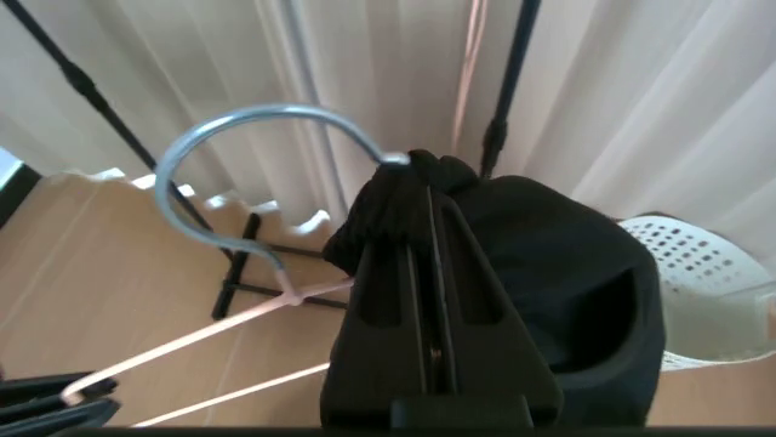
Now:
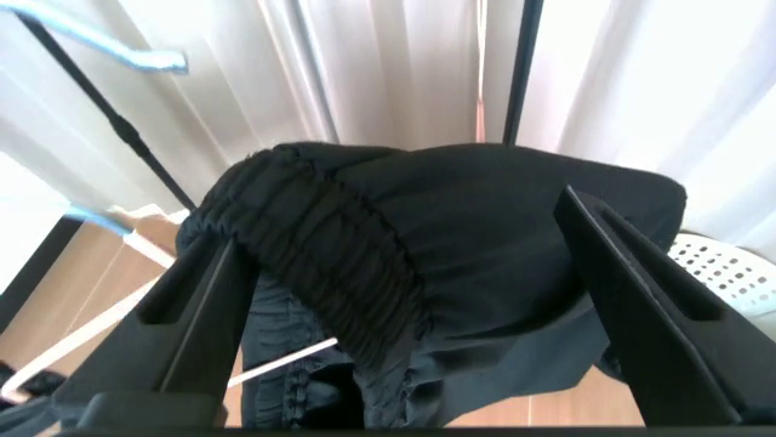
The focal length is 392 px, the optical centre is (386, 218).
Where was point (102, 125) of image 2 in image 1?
[51, 72]
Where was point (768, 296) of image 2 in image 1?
[730, 278]
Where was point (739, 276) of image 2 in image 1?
[706, 258]
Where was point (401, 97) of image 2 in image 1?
[388, 59]
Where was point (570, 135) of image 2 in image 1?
[560, 110]
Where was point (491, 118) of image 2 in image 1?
[481, 87]
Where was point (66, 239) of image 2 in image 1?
[15, 198]
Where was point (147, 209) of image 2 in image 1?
[108, 173]
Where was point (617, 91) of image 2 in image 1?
[614, 65]
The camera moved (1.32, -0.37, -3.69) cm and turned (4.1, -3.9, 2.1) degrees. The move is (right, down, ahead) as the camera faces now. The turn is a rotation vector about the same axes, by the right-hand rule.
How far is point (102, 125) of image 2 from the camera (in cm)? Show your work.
Match in image 1: (51, 72)
Lens distortion: small
With the camera's turn undone = (51, 72) rotated by (-4.1, 3.9, -2.1) degrees = (97, 121)
Disparity in x = 97 - 102 = -5 px, too small to triangulate
Estimated depth: about 108.2 cm
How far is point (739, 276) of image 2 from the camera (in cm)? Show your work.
Match in image 1: (706, 258)
Lens distortion: small
With the camera's turn undone = (706, 258) rotated by (-4.1, 3.9, -2.1) degrees = (758, 277)
Disparity in x = 758 - 739 = 19 px
Pixels from centre = 758 - 386 = 372 px
Depth = (focal length * move right - pixels from centre * move ahead) / disparity = (392 * 1.32 - 372 * (-3.69)) / 19 = (517.44 - (-1372.68)) / 19 = 1890.12 / 19 = 99.5 cm
